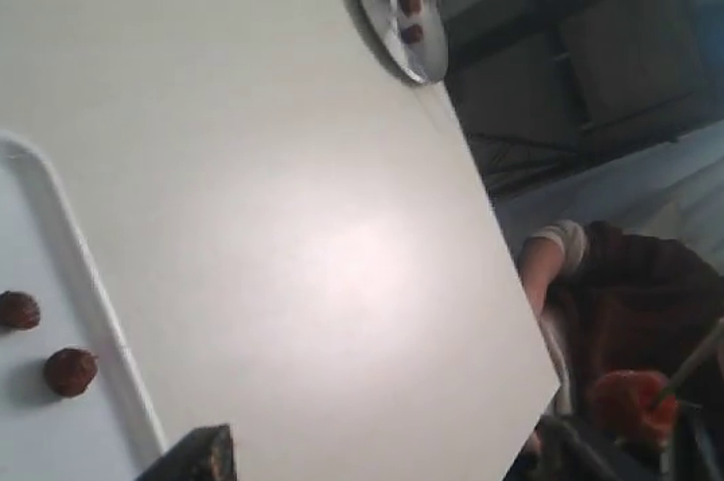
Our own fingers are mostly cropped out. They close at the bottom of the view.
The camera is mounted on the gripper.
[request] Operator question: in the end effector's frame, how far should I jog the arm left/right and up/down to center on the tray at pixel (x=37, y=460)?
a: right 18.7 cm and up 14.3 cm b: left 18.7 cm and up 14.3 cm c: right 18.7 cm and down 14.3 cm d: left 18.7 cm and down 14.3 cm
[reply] d
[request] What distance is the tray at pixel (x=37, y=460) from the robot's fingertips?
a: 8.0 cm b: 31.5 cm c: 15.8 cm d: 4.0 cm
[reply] b
